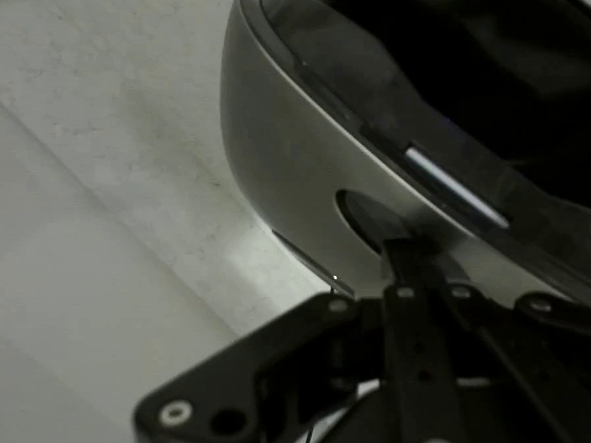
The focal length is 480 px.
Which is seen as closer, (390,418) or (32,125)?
(390,418)

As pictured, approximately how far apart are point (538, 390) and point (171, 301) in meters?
0.665

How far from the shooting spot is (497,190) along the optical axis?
15.7cm

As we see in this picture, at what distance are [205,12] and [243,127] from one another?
1.351 feet

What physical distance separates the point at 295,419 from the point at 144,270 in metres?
0.619

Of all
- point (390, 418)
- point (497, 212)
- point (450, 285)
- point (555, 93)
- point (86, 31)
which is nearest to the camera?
point (390, 418)

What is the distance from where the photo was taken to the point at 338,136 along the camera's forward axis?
0.159 m

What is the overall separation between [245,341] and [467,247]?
0.083 m

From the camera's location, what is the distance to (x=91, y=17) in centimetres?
66.2

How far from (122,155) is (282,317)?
641mm

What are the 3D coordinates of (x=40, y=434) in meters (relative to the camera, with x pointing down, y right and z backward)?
(0.255, -0.304, -0.592)

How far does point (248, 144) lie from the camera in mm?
190

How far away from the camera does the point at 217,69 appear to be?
0.594 m

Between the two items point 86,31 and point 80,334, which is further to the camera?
point 86,31

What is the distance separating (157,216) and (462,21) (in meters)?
0.569

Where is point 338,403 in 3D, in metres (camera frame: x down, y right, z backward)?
(0.045, 0.011, -0.120)

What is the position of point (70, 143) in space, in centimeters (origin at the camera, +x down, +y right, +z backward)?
(-10.5, -30.4, -66.7)

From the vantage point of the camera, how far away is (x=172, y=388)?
9.3cm

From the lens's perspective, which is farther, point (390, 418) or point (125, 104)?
point (125, 104)

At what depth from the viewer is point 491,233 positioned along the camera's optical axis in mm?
150

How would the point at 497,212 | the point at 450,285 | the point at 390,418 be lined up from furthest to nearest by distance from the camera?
the point at 497,212, the point at 450,285, the point at 390,418

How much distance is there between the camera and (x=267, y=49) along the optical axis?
16.8 cm

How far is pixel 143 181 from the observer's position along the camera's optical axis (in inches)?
27.85
